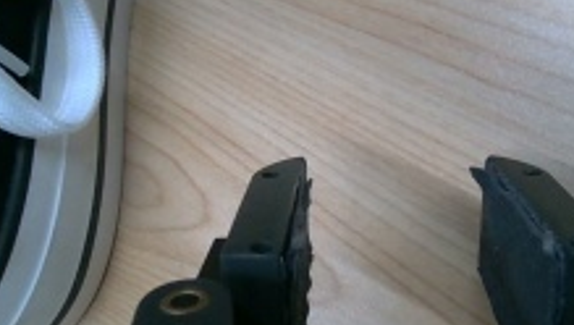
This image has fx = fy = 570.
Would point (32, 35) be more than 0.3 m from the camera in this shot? no
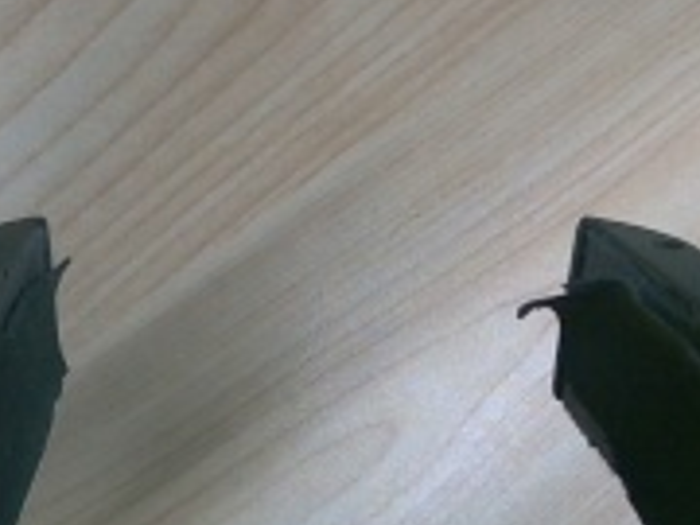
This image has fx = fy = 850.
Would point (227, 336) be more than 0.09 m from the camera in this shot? yes
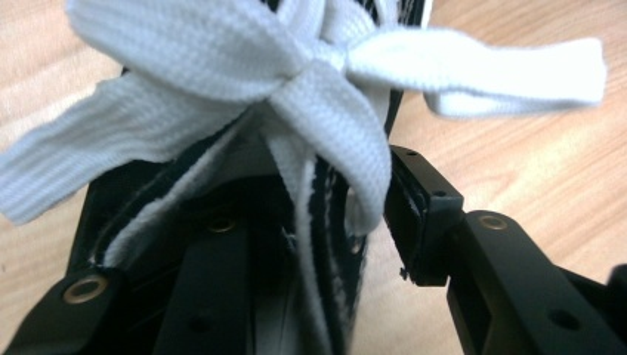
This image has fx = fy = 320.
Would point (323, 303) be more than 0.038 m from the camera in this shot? yes
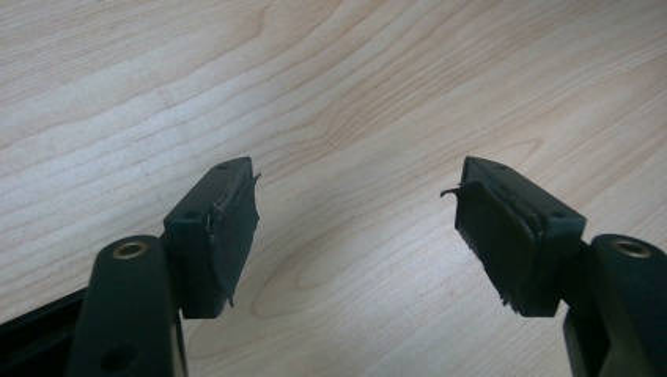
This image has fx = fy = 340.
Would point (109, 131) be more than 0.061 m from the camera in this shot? yes
